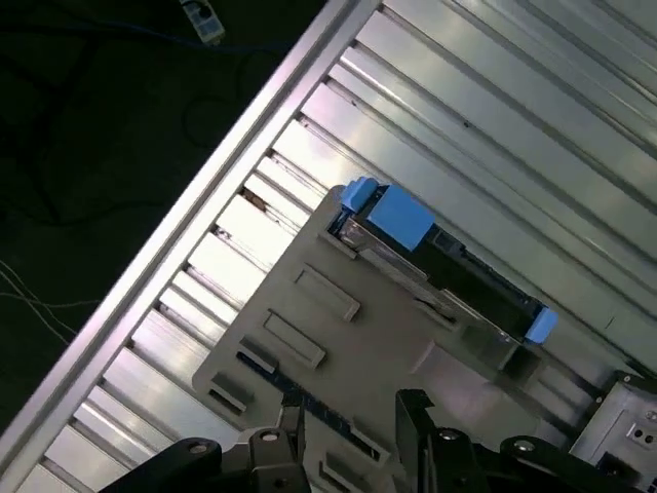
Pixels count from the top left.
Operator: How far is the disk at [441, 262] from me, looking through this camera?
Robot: 188 millimeters
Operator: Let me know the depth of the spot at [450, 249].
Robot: 189 millimeters
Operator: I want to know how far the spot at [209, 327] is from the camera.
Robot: 341 millimeters
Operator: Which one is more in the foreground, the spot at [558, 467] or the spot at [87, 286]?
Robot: the spot at [558, 467]
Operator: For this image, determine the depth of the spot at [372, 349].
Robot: 332 millimeters
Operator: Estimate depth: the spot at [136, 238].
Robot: 1165 millimeters
